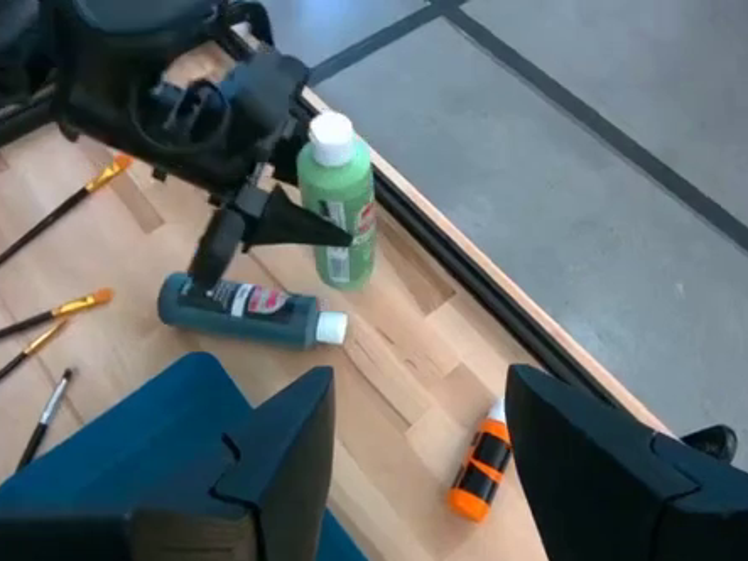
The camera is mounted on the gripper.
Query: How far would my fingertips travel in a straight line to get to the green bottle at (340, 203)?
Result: 0.288 metres
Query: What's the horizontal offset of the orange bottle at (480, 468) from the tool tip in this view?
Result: 0.067 metres right
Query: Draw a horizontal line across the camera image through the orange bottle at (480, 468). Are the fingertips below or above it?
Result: above
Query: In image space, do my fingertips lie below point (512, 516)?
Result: no
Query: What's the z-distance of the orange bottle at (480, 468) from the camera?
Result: 0.431 metres
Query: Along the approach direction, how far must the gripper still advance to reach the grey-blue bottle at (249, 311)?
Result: 0.350 metres
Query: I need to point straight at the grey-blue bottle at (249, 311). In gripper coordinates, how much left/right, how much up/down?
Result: 0.126 metres left, 0.124 metres down
